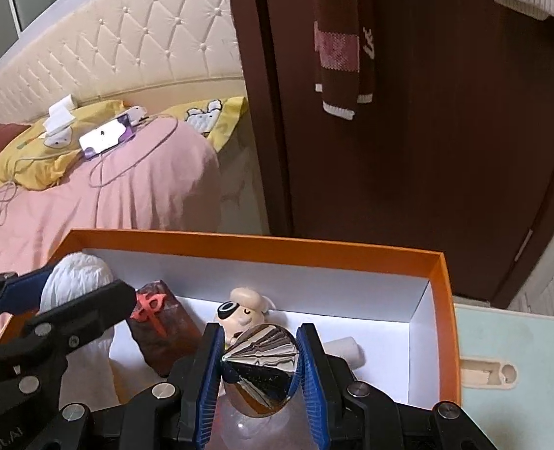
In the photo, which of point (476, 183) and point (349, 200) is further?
point (349, 200)

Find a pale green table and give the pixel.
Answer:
(544,370)

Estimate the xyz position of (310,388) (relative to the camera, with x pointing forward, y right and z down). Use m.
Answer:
(0.083, 0.011, 0.050)

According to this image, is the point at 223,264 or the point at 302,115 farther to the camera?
the point at 302,115

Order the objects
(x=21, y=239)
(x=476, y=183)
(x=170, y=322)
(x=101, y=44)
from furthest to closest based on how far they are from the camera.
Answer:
(x=101, y=44) > (x=476, y=183) > (x=21, y=239) > (x=170, y=322)

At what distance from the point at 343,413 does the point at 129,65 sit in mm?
905

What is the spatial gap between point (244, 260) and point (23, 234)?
599 mm

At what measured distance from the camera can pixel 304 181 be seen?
0.770 meters

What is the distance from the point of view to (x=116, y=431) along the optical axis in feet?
0.185

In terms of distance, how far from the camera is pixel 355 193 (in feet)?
2.400

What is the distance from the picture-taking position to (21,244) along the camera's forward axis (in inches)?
17.44

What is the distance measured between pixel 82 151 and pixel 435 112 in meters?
0.839

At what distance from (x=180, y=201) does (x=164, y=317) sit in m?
0.382

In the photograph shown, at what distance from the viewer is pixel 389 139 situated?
600mm

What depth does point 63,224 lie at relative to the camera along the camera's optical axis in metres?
0.454

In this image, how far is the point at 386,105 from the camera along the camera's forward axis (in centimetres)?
55.3

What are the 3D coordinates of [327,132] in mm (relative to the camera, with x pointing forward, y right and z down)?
(653, 114, -209)

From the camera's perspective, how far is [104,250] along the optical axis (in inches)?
7.35
